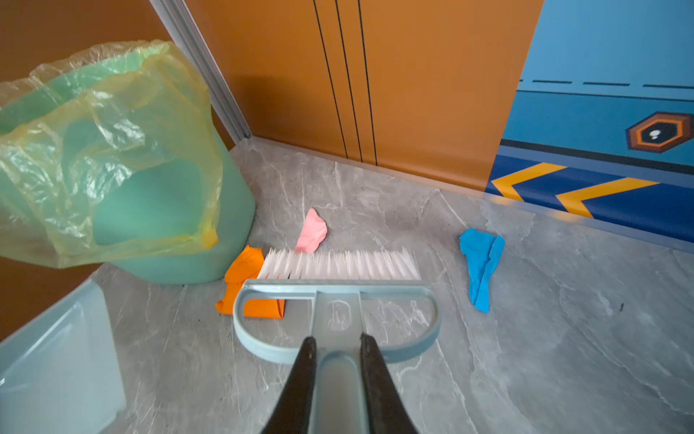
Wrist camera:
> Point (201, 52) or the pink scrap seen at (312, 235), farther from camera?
point (201, 52)
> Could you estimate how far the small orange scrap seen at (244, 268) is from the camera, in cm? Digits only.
36.6
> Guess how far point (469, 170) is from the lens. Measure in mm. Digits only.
403
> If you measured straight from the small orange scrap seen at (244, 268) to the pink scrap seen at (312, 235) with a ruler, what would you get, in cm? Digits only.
11.4
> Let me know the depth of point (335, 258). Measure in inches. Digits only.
5.9
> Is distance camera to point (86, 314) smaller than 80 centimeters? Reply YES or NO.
YES
